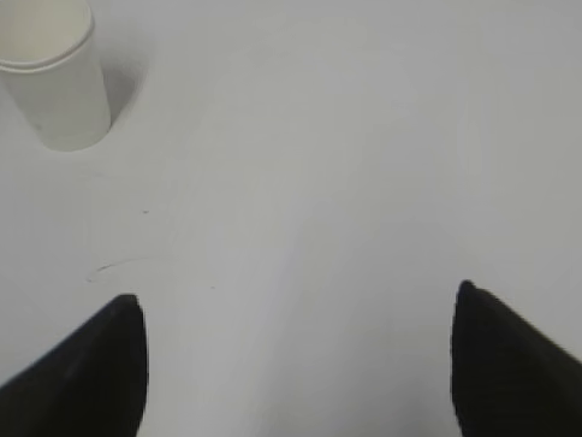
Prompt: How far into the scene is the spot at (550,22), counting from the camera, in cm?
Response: Roughly 49.9 centimetres.

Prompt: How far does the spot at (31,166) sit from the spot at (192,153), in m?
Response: Roughly 0.107 metres.

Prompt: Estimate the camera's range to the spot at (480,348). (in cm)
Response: Roughly 10.5 centimetres.

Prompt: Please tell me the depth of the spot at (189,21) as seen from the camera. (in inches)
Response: Roughly 19.5 inches.

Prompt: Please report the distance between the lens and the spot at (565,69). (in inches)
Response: Roughly 18.3 inches.

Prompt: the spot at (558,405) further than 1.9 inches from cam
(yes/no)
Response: Yes.

